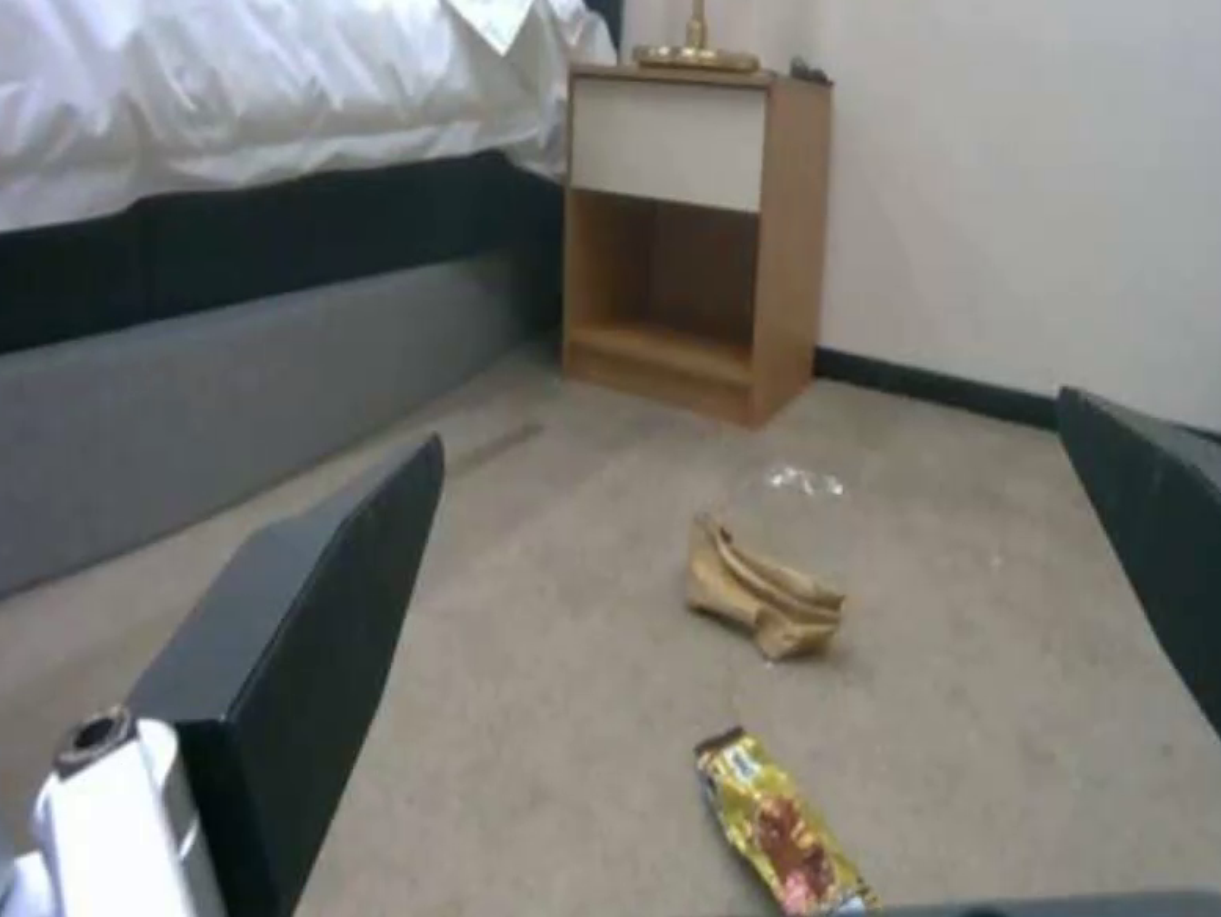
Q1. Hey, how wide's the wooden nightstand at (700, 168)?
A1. 48.6 centimeters

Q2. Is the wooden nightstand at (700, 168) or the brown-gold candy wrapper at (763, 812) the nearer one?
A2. the brown-gold candy wrapper

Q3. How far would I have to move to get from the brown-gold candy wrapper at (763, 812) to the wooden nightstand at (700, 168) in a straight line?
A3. 85.1 centimeters

